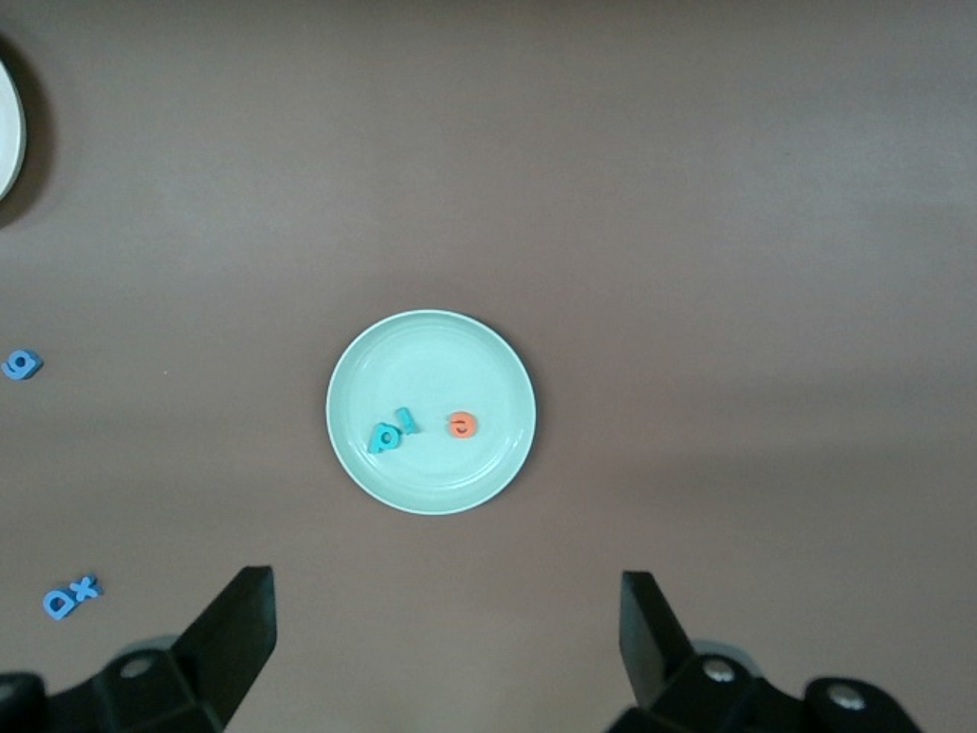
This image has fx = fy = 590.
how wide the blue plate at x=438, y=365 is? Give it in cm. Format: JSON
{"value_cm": 20}

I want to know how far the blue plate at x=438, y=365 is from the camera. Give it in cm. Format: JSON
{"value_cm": 57}

